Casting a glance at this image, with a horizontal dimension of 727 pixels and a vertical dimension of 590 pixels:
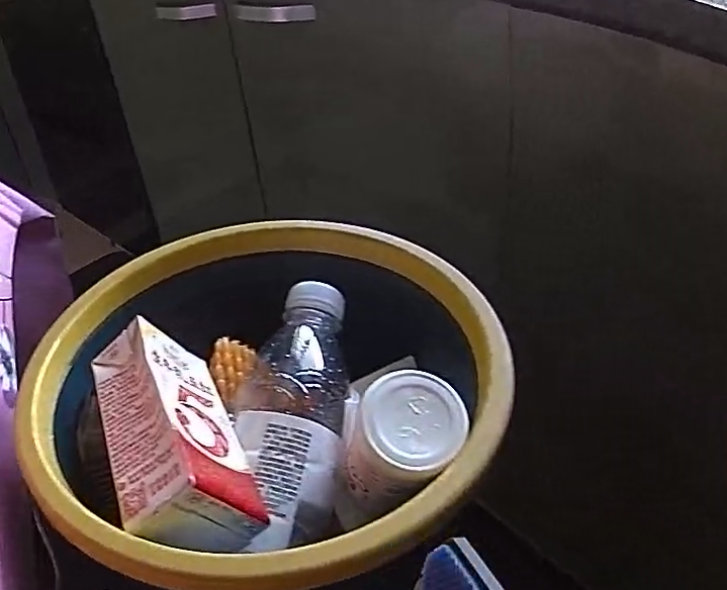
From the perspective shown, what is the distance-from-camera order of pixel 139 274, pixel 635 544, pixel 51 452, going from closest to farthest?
pixel 51 452, pixel 139 274, pixel 635 544

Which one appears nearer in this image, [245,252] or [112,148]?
[245,252]

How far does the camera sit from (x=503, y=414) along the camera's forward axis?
0.25 metres

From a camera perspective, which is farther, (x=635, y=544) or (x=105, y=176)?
(x=105, y=176)

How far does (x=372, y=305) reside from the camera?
0.37 metres

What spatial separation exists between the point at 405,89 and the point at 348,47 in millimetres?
83

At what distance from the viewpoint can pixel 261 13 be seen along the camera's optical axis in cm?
68.3

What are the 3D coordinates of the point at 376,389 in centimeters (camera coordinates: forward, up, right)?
(25.9, -3.9, 0.6)

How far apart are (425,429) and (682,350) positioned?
1.272ft

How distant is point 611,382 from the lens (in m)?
0.61

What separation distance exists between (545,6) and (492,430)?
0.38m

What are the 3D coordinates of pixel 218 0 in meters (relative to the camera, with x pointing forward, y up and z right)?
(0.741, 0.392, -0.163)

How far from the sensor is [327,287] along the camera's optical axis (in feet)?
1.15

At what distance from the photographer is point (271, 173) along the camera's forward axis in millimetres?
876

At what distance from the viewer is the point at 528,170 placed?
0.57 m

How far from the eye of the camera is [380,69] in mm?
631

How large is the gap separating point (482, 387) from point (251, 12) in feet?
1.95

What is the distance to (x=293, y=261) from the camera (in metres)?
0.38

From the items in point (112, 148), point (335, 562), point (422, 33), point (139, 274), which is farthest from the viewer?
point (112, 148)

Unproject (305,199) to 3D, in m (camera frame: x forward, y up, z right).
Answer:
(0.850, 0.131, -0.076)

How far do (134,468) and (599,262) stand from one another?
1.524 feet

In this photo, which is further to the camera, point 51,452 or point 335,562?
point 51,452

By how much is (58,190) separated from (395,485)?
1.72 metres
